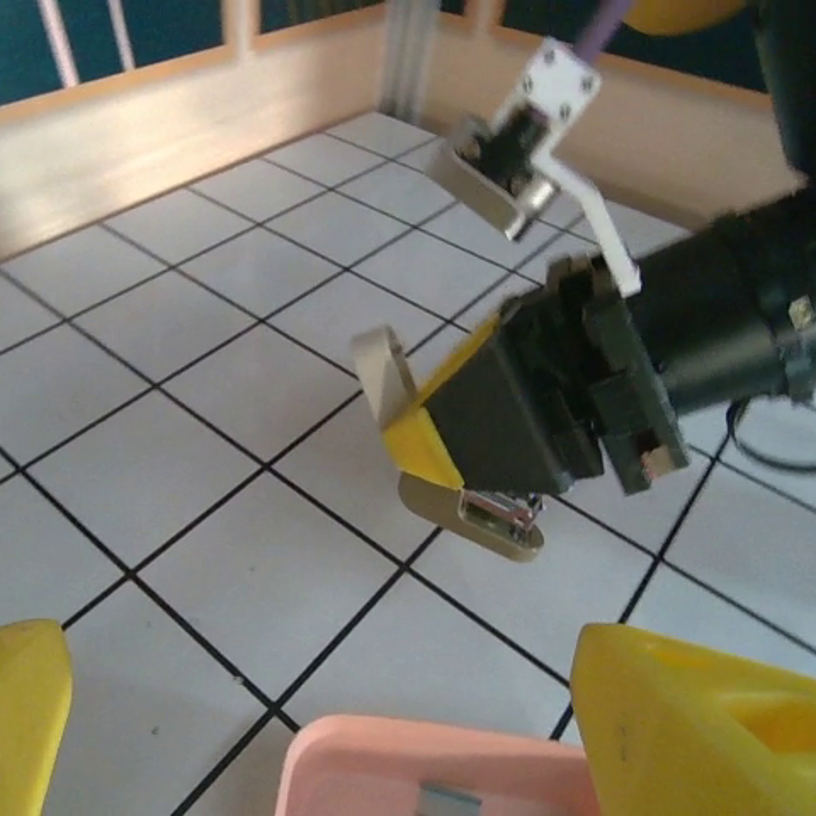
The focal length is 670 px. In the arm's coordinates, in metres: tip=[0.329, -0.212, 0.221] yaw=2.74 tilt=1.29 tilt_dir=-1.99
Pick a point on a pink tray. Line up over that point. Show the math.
Pink tray: pixel (366, 769)
Going straight down, the gripper lands: below the picture
Offset right in the picture ≈ 0.031 m
Offset up in the picture ≈ 0.059 m
Picture right, in the arm's axes = (cos(yaw), sin(yaw)) = (cos(2.74), sin(2.74)) = (-0.920, 0.391)
Picture up, in the arm's axes = (-sin(yaw), cos(yaw)) = (-0.391, -0.920)
Move = offset right × picture right + offset up × picture up = 0.031 × (-0.920, 0.391) + 0.059 × (-0.391, -0.920) = (-0.052, -0.042) m
Goal = tip + move = (0.329, -0.212) + (-0.052, -0.042) = (0.277, -0.254) m
Distance to move = √((-0.052)² + (-0.042)²) = 0.067 m
Lined up already (within 0.02 m)? 0.067 ≥ 0.02, so no
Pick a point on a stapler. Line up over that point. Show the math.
Stapler: pixel (481, 510)
Going straight down, the gripper lands: below the picture
Offset right in the picture ≈ 0.072 m
Offset up in the picture ≈ 0.125 m
Picture right, in the arm's axes = (cos(yaw), sin(yaw)) = (cos(2.74), sin(2.74)) = (-0.920, 0.391)
Picture up, in the arm's axes = (-sin(yaw), cos(yaw)) = (-0.391, -0.920)
Move = offset right × picture right + offset up × picture up = 0.072 × (-0.920, 0.391) + 0.125 × (-0.391, -0.920) = (-0.115, -0.087) m
Goal = tip + move = (0.329, -0.212) + (-0.115, -0.087) = (0.214, -0.299) m
Distance to move = √((-0.115)² + (-0.087)²) = 0.144 m
Lined up already (within 0.02 m)? 0.144 ≥ 0.02, so no
